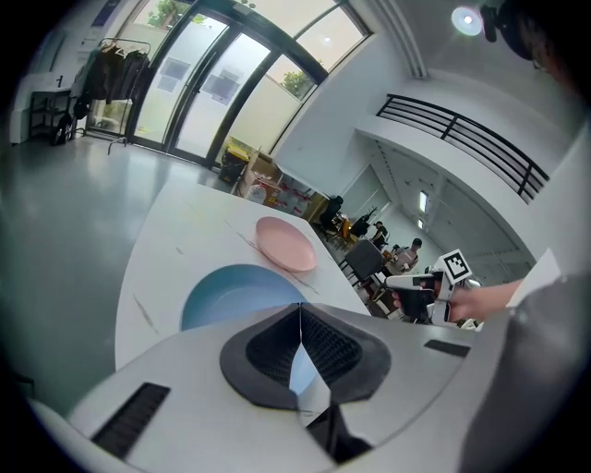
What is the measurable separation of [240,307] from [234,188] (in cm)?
251.2

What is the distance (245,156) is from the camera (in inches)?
84.37

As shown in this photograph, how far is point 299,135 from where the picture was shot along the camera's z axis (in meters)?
2.30

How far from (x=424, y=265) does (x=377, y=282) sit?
14.775ft

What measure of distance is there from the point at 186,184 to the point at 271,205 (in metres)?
1.89

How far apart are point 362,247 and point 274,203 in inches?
60.06

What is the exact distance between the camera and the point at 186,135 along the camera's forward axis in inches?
66.53

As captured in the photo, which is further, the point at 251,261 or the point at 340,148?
the point at 340,148

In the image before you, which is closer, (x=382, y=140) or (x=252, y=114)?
(x=252, y=114)

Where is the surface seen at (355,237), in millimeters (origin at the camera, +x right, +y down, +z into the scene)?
(1968, 50, 4615)

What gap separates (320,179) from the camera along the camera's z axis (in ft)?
10.54

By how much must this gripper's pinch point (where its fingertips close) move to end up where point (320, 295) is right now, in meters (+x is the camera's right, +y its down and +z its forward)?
(0.065, 0.133, 0.311)

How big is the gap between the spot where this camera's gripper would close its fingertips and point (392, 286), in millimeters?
268

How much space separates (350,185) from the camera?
3754 mm

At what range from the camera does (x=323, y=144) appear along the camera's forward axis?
260.5 cm

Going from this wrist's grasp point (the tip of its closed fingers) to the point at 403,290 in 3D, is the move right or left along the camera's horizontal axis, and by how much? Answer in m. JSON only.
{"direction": "right", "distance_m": 0.229}

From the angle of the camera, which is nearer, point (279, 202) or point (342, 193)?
point (279, 202)

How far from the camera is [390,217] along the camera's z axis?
544.2cm

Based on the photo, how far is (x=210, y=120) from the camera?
171.0cm

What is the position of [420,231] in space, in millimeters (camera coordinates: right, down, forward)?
(4963, -204, 4592)

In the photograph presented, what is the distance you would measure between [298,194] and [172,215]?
2.49m

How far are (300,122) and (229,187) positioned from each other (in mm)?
1756

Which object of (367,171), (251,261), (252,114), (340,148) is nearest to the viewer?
(251,261)

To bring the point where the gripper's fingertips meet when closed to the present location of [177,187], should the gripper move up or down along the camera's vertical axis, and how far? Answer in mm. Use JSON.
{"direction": "up", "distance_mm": 211}

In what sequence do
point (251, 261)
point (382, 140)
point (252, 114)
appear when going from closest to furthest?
point (251, 261) → point (252, 114) → point (382, 140)

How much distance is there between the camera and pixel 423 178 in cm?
255.5

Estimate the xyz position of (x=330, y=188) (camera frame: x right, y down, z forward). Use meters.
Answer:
(0.853, -1.261, 3.545)
